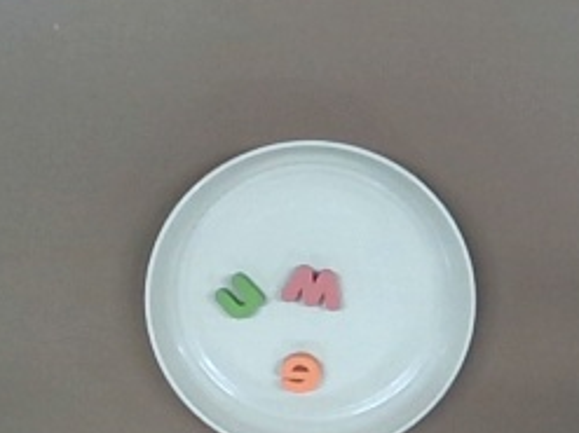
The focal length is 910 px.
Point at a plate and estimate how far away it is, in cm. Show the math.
Location: (376, 218)
Endpoints: (144, 300), (477, 300)
Span in pixels = 477 - 144 = 333 px
Real span ≈ 20.1 cm
Distance from the camera = focal length * real span / span in pixels = 910 * 20.1 / 333 = 54.9 cm
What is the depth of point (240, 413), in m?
0.58
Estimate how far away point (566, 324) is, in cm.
57.9
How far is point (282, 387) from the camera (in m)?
0.58
